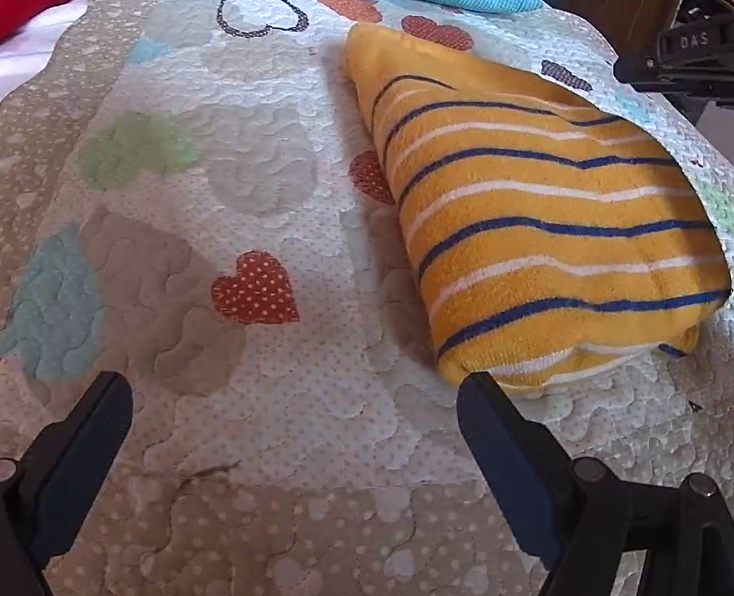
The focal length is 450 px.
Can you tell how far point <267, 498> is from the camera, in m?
0.156 m.
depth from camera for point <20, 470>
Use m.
0.062 m.
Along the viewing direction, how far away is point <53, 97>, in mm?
266 mm.
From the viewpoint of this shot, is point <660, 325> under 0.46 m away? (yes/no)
Yes.
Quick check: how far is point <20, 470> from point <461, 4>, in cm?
70.6 cm.
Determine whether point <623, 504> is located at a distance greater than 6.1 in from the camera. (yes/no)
No.
